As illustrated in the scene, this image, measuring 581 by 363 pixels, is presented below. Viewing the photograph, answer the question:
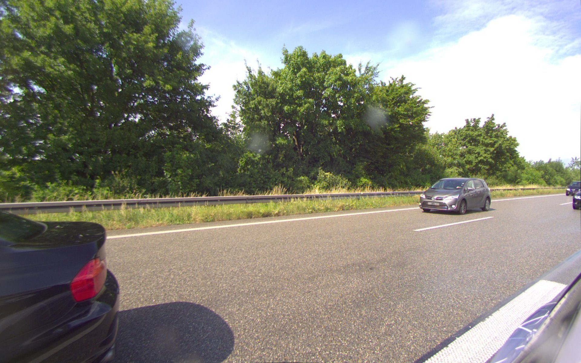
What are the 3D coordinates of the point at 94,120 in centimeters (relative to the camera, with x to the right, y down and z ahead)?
(-783, -225, 1226)

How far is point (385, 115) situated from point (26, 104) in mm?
20830

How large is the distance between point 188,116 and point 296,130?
862 cm

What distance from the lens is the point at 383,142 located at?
924 inches

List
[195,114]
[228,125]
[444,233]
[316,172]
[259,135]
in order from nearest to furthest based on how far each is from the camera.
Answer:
[444,233], [195,114], [228,125], [316,172], [259,135]

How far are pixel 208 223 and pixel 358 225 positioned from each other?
4.72 m

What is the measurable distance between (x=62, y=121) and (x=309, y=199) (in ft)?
34.2

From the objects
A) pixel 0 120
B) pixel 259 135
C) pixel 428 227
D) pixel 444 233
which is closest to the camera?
pixel 444 233

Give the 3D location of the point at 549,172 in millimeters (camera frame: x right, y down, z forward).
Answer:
(43684, -919, 49968)

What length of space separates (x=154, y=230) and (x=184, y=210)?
2070 millimetres

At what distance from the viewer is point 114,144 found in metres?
12.6

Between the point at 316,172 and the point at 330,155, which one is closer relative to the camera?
the point at 316,172

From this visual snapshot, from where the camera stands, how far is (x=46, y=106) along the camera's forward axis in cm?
1146

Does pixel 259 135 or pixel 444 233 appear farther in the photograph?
pixel 259 135

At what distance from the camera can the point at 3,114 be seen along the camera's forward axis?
10.9 m

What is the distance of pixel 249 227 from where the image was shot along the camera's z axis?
884 centimetres

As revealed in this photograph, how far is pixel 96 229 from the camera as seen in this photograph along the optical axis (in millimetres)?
8333

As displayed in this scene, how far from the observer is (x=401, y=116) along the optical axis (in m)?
25.1

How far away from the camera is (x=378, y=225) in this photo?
31.2 feet

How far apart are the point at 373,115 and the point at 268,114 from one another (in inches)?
305

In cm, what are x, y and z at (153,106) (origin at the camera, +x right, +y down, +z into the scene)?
(-562, -292, 1268)

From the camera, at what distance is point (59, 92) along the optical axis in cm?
1139

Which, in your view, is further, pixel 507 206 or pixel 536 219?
pixel 507 206
